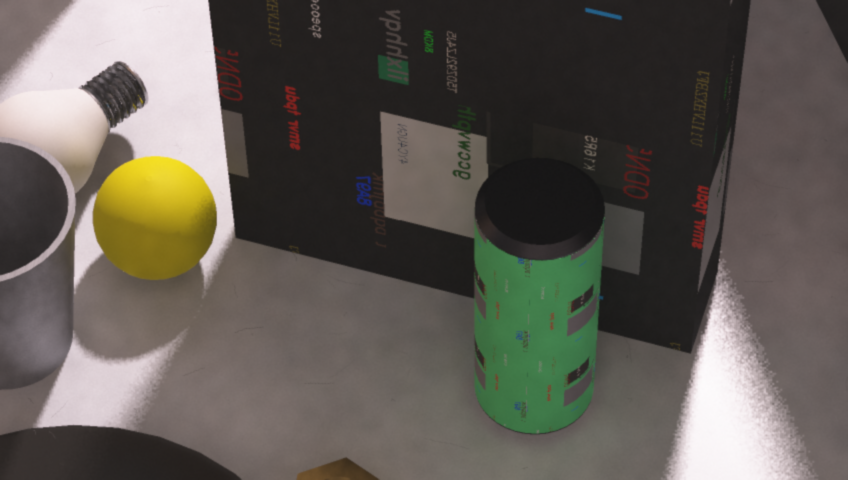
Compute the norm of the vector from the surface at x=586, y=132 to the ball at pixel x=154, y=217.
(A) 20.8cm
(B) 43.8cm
(A)
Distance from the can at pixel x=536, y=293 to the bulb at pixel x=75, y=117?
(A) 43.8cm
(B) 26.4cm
(B)
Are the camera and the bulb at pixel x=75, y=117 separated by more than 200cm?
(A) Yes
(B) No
(B)
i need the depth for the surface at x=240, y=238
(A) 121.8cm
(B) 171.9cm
(A)
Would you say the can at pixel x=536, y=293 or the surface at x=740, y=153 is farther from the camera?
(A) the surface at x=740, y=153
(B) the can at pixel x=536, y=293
(A)
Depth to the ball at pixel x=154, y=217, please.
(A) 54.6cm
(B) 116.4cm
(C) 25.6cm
(B)
